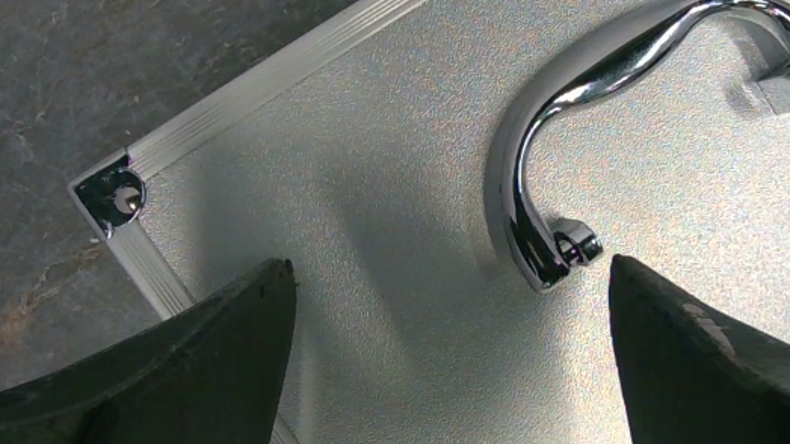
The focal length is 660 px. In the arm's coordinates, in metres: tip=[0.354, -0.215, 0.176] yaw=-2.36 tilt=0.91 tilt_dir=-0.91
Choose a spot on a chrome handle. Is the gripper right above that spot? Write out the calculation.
Chrome handle: at (561, 246)
Spot straight below the gripper: (444, 267)
Offset right in the image ≈ 0.027 m
Offset up in the image ≈ 0.004 m
Image right, in the arm's axes = (cos(yaw), sin(yaw)) = (cos(-2.36), sin(-2.36)) = (-0.710, -0.704)
Image up, in the arm's axes = (-sin(yaw), cos(yaw)) = (0.704, -0.710)
Move = offset right × image right + offset up × image up = 0.027 × (-0.710, -0.704) + 0.004 × (0.704, -0.710) = (-0.016, -0.022) m
New position = tip + move = (0.354, -0.215) + (-0.016, -0.022) = (0.338, -0.237) m
Distance to move = √((-0.016)² + (-0.022)²) = 0.027 m
Lined up (within 0.02 m)? 0.027 ≥ 0.02, so no
